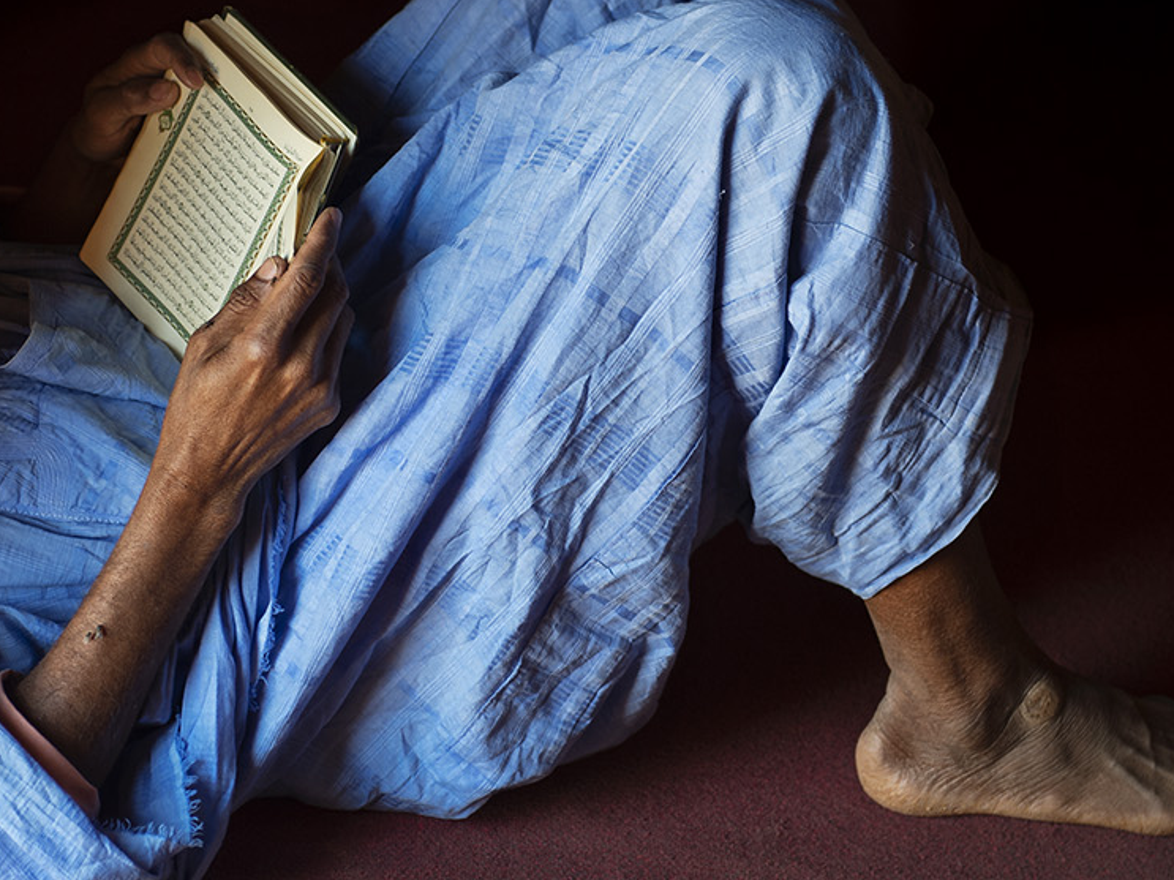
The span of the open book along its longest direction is eighteen centimetres.
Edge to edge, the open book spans twelve centimetres.
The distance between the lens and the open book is one hundred forty centimetres.
